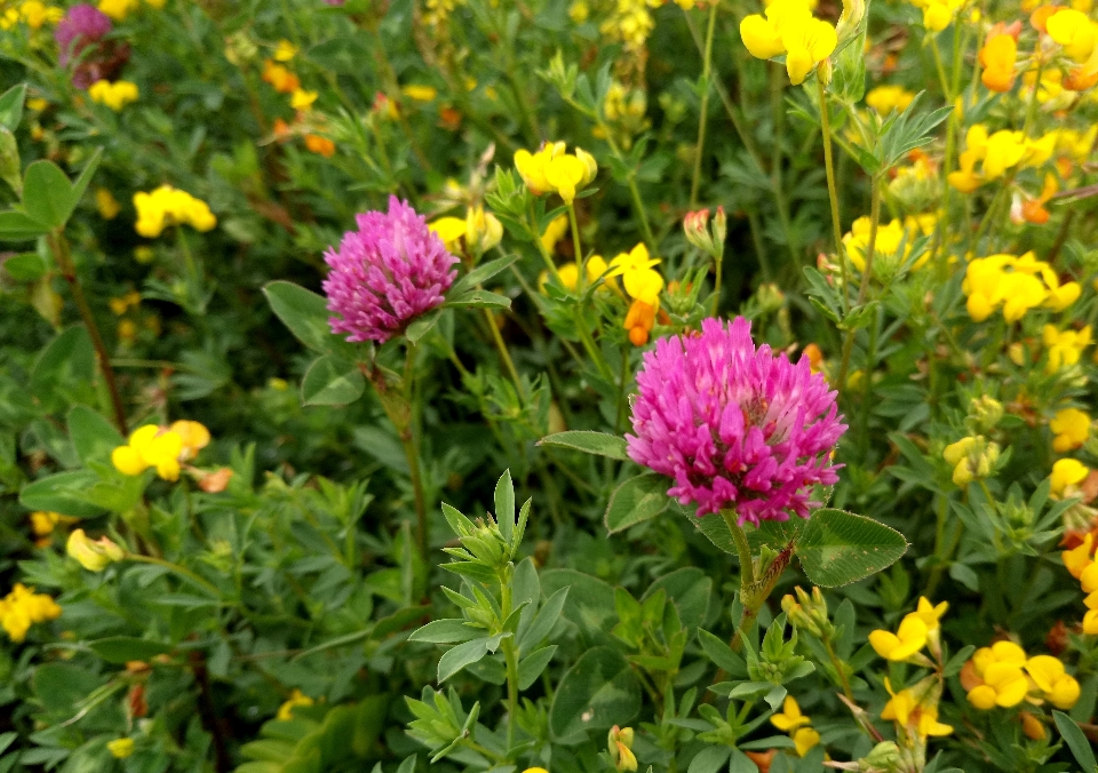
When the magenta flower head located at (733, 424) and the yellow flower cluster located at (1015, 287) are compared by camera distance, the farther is the yellow flower cluster.
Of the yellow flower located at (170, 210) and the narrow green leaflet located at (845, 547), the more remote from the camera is the yellow flower.
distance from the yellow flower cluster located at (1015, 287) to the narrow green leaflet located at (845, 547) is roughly seven centimetres
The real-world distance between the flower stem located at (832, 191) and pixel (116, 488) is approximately fifteen centimetres.
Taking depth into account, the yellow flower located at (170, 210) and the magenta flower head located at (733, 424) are twenty-one centimetres apart.
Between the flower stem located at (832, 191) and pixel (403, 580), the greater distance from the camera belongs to pixel (403, 580).
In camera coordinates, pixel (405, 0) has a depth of thirty-one centimetres.
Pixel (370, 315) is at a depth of twenty centimetres.
